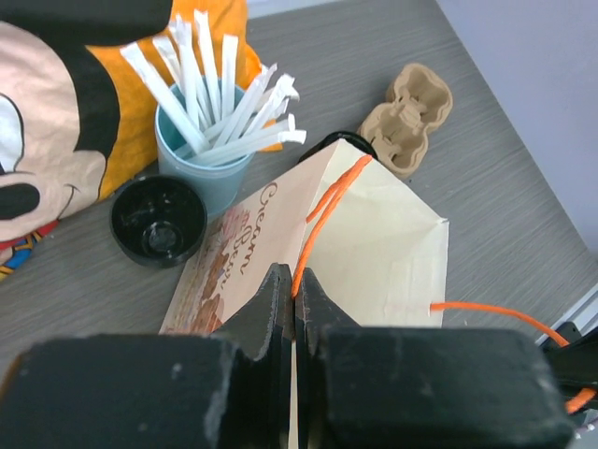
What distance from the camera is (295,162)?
56.4cm

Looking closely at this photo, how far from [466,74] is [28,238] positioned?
796 millimetres

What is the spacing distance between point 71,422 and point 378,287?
0.885ft

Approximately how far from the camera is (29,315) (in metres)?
0.40

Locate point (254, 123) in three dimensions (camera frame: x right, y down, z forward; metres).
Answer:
(-0.045, -0.102, 0.367)

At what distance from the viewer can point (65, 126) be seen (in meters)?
0.34

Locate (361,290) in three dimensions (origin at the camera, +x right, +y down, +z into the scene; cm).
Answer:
(4.8, 5.0, 28.9)

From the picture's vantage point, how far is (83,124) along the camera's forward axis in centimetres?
35.2

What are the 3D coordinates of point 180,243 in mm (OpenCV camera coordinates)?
(-145, 21, 448)

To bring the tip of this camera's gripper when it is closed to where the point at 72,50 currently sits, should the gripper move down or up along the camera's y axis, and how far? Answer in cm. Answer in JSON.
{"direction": "up", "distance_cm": 16.7}

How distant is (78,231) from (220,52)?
10.71 inches

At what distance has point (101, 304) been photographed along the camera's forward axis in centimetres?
42.9

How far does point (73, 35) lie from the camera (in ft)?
0.98

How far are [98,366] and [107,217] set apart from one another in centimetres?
47.9

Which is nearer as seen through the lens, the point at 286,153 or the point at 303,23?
the point at 286,153

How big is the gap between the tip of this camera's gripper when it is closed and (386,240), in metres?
0.17

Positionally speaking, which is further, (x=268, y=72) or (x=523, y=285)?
(x=523, y=285)

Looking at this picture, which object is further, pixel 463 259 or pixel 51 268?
pixel 463 259

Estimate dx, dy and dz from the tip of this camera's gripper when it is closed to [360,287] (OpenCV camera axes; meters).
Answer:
(0.051, 0.030, 0.140)

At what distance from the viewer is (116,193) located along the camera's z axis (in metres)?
0.47

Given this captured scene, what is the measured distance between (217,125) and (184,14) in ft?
0.37

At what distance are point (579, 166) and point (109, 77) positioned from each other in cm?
80.3

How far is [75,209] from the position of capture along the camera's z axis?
399 millimetres

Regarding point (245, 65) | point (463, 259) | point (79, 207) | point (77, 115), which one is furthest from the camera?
point (463, 259)

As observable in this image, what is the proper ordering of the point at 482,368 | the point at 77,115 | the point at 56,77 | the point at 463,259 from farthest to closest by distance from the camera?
the point at 463,259 → the point at 77,115 → the point at 56,77 → the point at 482,368

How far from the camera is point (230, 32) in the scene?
426mm

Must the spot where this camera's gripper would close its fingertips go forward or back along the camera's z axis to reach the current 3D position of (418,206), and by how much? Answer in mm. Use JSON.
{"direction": "forward", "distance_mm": 138}
